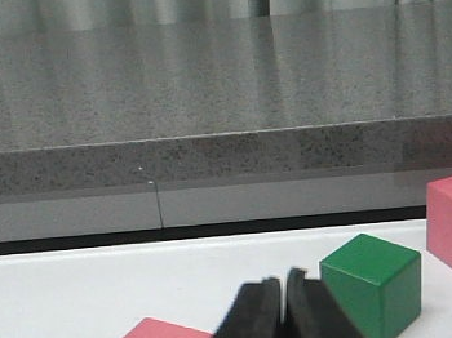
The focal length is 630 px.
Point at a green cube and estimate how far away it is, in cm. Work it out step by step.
Pixel: (371, 275)
Edges: (348, 241), (412, 320)
Apparent size = √((412 - 348)² + (320 - 241)²) = 102 px
Actual size ≈ 6.6 cm
Depth = focal length × actual size / apparent size = 630 × 6.6 / 102 = 40.8 cm
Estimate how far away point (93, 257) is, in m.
0.55
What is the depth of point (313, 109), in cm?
56.8
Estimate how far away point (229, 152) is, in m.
0.53
